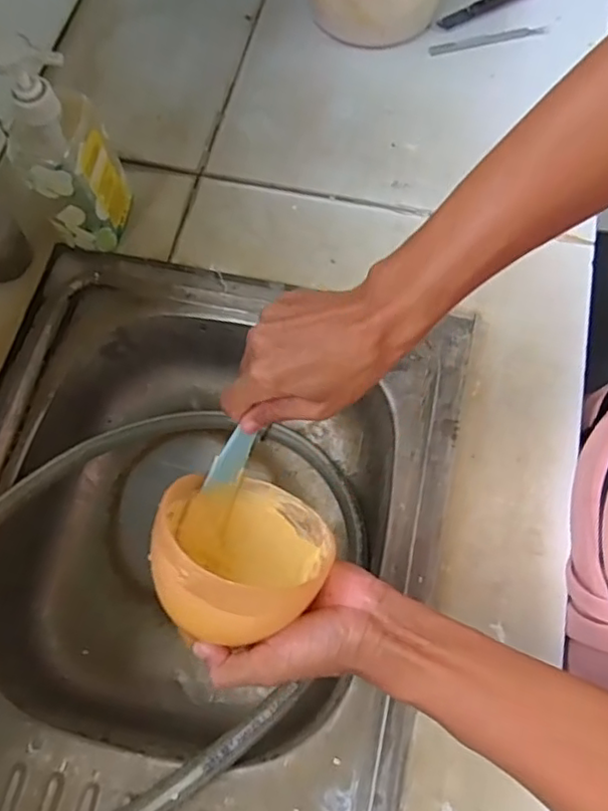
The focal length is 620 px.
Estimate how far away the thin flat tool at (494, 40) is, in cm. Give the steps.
Opposite edges: (428, 51), (546, 28)
Physical size across the line of sight ~ 13.5 cm
Size in the image = sqrt((546 - 428)**2 + (51 - 28)**2) = 120 px
Depth = focal length * physical size / size in the image = 620 * 13.5 / 120 = 69.8 cm
